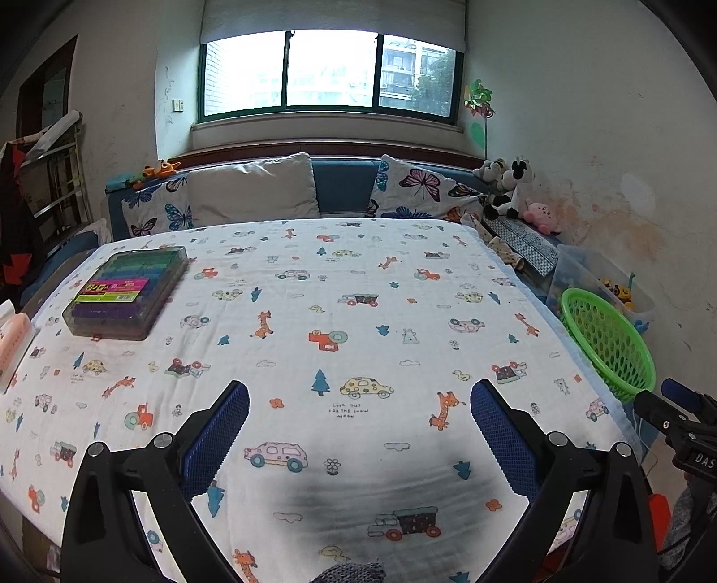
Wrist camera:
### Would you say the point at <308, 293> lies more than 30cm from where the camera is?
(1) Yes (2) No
1

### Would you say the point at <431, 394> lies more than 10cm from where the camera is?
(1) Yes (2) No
1

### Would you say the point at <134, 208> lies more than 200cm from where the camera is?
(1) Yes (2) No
2

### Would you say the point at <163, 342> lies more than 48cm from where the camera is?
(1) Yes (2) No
2

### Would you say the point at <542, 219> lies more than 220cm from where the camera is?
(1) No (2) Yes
1

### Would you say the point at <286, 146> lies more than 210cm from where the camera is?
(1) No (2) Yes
1

